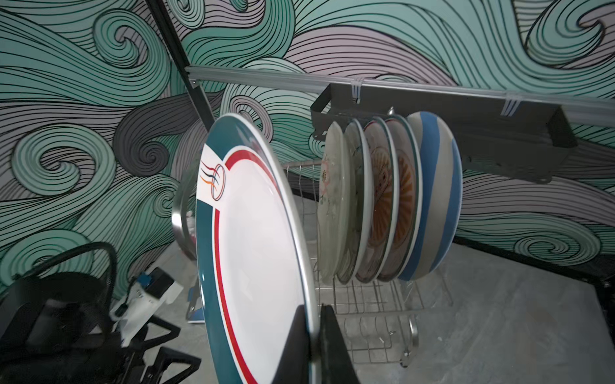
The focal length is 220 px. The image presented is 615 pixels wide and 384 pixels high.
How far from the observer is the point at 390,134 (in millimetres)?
225

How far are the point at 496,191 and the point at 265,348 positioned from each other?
617mm

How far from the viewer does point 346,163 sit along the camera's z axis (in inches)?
8.71

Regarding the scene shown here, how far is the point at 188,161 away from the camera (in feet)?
2.596

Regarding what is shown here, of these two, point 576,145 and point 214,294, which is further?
point 576,145

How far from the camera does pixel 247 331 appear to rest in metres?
0.177

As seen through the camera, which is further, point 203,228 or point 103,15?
point 103,15

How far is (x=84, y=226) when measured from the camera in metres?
0.578

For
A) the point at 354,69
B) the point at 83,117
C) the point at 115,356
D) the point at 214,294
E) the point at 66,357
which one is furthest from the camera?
the point at 83,117

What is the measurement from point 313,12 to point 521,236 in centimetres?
72.3

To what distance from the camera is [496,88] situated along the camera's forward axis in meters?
0.396

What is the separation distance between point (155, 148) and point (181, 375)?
581 millimetres

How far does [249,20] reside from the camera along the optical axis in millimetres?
518

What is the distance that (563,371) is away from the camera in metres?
0.419

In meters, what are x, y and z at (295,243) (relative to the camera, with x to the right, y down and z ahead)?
(-0.004, 0.017, 0.081)

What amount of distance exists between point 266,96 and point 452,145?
55.2 cm

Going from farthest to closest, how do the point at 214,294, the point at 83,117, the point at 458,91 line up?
the point at 83,117, the point at 458,91, the point at 214,294

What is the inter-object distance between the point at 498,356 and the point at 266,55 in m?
0.817

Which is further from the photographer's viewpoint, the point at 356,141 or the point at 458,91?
the point at 458,91

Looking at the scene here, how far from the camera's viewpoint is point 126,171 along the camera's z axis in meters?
0.631

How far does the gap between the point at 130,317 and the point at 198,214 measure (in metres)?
0.227

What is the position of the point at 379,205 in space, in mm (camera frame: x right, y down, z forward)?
(75, 13, 226)

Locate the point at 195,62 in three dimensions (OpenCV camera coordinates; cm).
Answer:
(-33.3, -36.5, 67.4)
